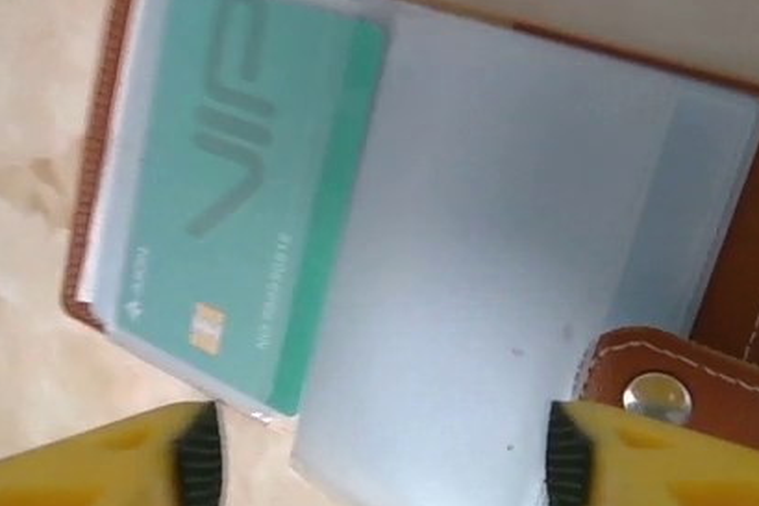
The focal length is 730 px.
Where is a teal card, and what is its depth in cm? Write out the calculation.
Pixel: (263, 84)
Endpoints: (193, 367), (282, 0)
Size in pixels = sqrt((282 - 193)**2 + (367 - 0)**2) = 378 px
True size ~ 8.6 cm
Distance = focal length * true size / size in pixels = 730 * 8.6 / 378 = 16.6 cm
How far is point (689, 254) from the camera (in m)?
0.12
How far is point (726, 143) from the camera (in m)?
0.11
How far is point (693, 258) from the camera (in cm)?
11.7
